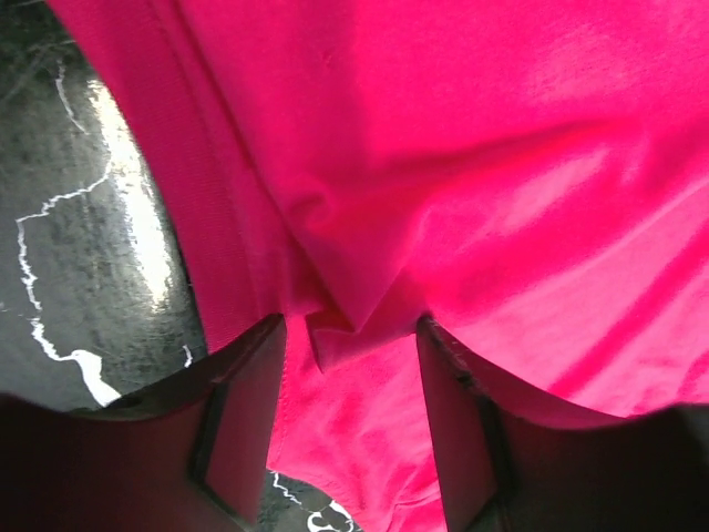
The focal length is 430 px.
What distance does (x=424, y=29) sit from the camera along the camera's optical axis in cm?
11.2

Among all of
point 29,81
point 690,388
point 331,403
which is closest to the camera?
point 29,81

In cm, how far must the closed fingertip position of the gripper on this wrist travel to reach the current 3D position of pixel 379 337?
1.2

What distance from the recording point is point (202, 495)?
0.232ft

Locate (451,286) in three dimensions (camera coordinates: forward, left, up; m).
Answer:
(0.155, -0.034, -0.006)

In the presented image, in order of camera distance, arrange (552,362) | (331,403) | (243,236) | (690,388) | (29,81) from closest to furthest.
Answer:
(29,81) < (243,236) < (331,403) < (552,362) < (690,388)

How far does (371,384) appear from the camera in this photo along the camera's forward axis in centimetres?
17.8

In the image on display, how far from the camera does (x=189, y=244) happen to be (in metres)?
0.13

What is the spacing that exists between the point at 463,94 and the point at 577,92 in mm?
39

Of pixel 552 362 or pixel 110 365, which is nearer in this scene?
pixel 110 365

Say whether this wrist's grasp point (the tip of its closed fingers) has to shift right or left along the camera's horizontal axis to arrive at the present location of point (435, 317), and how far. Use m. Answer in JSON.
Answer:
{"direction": "right", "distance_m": 0.031}

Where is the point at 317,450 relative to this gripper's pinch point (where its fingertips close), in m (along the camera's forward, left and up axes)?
(0.039, 0.015, -0.060)

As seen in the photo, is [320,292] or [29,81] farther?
[320,292]

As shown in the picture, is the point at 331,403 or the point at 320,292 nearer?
the point at 320,292

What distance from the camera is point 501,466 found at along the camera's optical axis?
6.4cm

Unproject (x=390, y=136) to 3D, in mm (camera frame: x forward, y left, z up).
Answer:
(125, -10, 38)

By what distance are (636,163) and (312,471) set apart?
0.18 meters

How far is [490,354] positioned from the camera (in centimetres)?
19.0

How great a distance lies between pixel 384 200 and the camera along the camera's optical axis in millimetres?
130

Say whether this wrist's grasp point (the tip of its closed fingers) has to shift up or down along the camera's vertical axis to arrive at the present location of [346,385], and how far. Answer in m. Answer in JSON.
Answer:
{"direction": "down", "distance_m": 0.027}

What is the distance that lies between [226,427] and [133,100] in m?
0.08

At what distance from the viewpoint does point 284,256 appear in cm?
13.7

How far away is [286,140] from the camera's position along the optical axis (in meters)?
0.12

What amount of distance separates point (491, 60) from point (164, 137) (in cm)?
9.2

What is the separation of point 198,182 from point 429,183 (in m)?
0.07

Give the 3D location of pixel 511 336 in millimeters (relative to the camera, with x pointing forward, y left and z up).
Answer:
(188, -68, -29)

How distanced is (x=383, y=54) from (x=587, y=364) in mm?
184
